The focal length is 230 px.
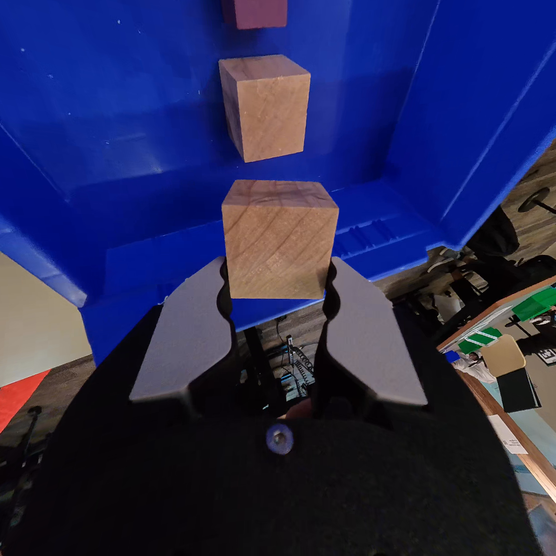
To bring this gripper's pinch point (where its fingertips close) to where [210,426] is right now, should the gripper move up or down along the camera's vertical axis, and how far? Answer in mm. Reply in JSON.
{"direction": "down", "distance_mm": 43}

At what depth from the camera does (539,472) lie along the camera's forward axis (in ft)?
8.922

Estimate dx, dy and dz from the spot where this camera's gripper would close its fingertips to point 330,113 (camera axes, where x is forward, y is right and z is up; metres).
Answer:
(0.031, 0.038, 0.112)

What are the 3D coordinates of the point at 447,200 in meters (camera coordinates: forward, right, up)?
(0.187, 0.136, 0.062)

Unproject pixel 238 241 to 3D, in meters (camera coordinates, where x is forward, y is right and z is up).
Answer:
(0.104, -0.018, 0.017)

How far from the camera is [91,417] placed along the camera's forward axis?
0.056 meters

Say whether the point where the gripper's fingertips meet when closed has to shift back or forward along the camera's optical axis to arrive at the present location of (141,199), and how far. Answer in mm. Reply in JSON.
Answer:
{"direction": "forward", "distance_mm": 27}

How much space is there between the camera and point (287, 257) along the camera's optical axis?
0.362ft

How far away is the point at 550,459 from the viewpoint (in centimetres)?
440.9

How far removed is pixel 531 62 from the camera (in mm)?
121

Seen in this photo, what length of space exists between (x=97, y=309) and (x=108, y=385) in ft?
0.416

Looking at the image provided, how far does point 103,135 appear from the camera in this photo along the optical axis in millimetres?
136

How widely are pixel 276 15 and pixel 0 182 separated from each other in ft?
0.497

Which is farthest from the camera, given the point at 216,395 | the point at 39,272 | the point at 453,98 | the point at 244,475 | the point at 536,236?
the point at 536,236

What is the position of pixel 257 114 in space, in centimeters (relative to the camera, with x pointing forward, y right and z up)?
(12.2, -1.1, 8.5)

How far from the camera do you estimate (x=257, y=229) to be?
10.1 cm

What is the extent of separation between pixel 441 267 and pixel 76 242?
300.7 centimetres

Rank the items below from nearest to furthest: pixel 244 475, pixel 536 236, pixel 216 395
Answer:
1. pixel 244 475
2. pixel 216 395
3. pixel 536 236

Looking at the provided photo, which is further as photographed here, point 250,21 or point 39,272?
point 39,272

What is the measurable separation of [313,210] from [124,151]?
131 mm

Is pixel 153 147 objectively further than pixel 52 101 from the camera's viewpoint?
Yes

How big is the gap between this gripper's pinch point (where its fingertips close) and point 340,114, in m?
0.128

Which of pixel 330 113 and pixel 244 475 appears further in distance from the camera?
pixel 330 113

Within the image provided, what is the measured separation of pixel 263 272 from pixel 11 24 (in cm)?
15.0

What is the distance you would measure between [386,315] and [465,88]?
0.170 meters

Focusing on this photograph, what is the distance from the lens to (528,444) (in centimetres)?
282.1

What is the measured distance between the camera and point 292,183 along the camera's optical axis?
0.415 feet
